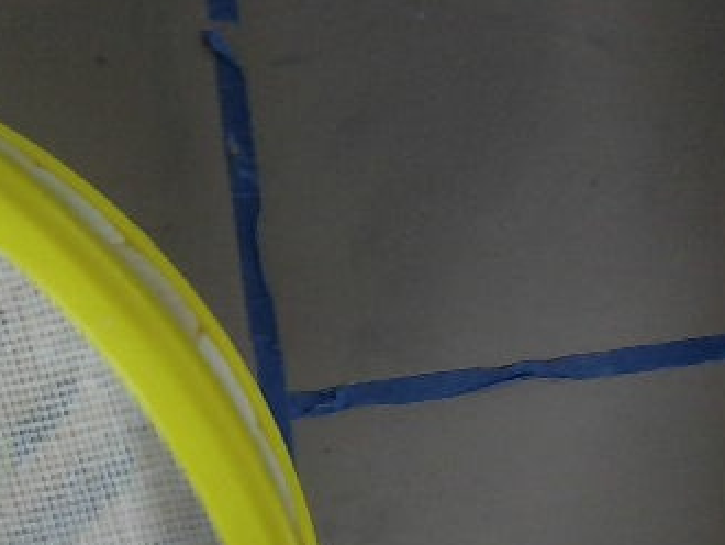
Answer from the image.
Operator: Along the viewing direction, how far away is the surface at column 710, row 1?
Robot: That's 15.1 in.
Operator: Q: distance between the surface at column 572, row 146 and the surface at column 710, row 1?
Robot: 2.7 in or so.
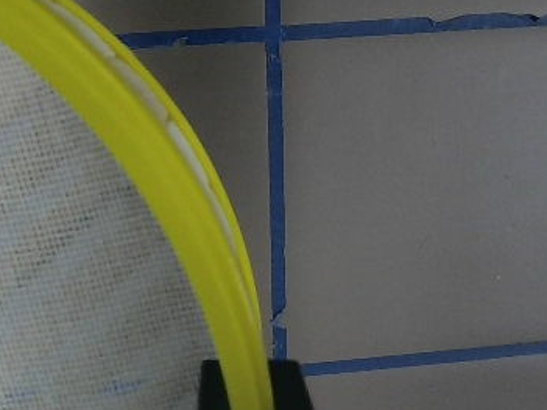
Operator: Along the viewing direction, how far away is the surface at column 530, row 254?
Robot: That's 21.3 in.
Operator: Q: distance between the surface at column 83, row 282 and the surface at column 14, row 148?
Robot: 1.3 in or so.
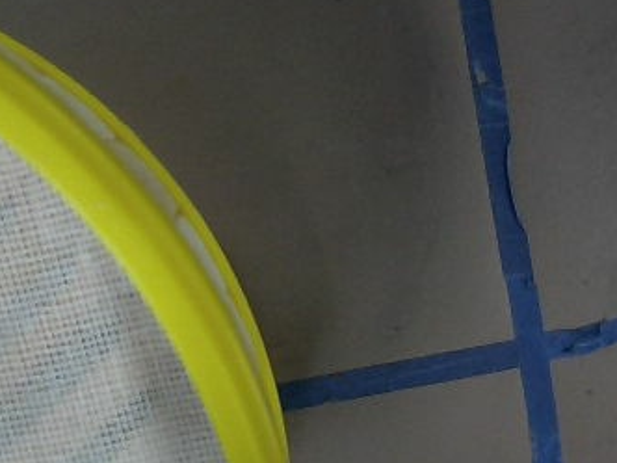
Operator: Along the viewing direction, how far away is the surface at column 411, row 324?
Robot: That's 11.6 in.
Operator: Q: distance between the surface at column 378, row 341 and the surface at column 510, row 309?
Robot: 1.8 in or so.
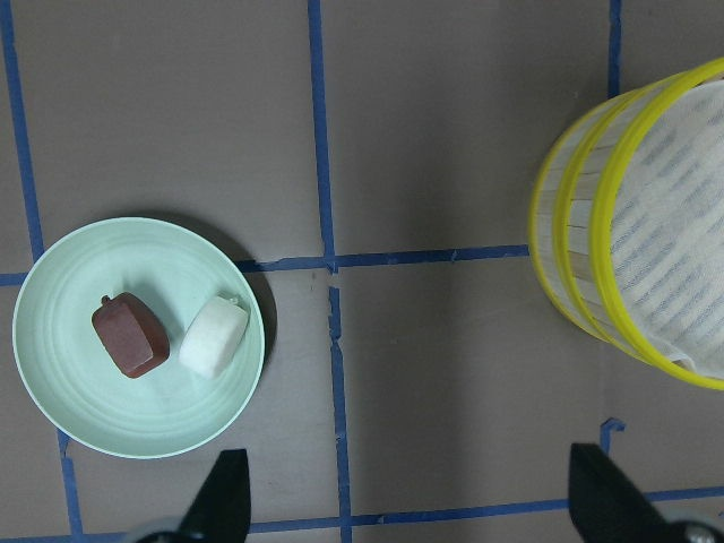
Operator: Along the viewing direction, how far away is the surface at column 339, row 84?
Robot: That's 16.9 in.
Operator: Q: distance between the surface at column 617, row 86 and the surface at column 580, row 351?
Robot: 9.0 in or so.
